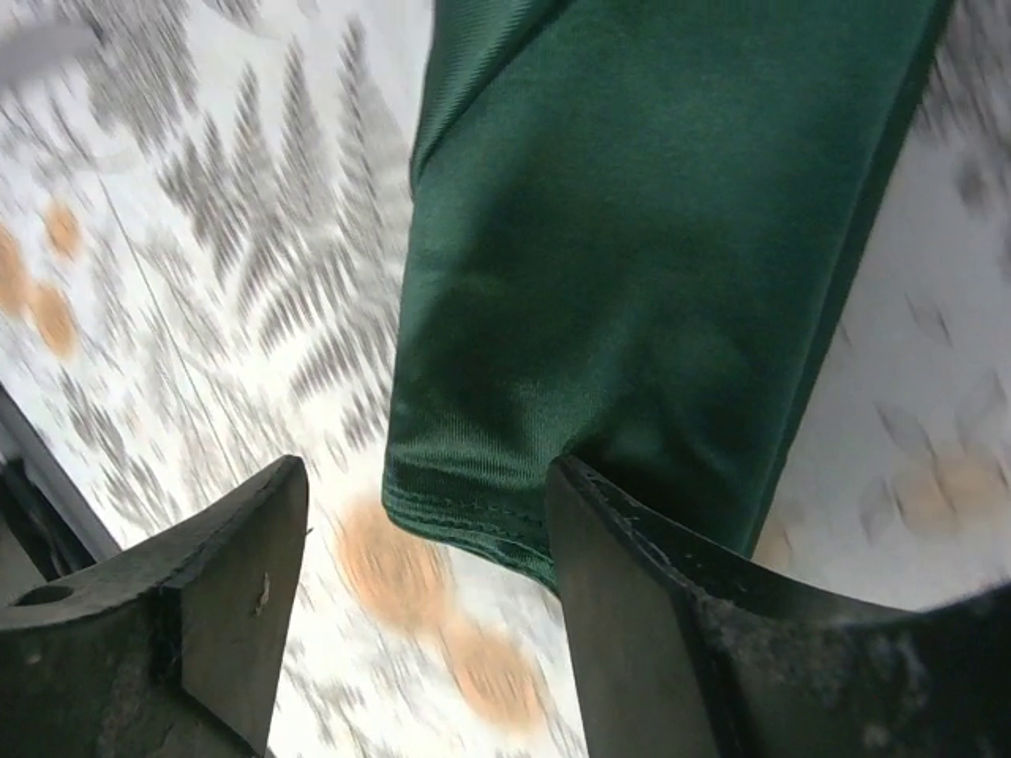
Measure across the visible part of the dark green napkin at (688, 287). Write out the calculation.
True size ≈ 8.5 cm
Edges: (407, 262), (843, 301)
Size in pixels = √((843 − 407)² + (301 − 262)²) = 438 px
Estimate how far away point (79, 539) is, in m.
0.303
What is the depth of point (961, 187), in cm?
10.4
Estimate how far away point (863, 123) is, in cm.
10.5
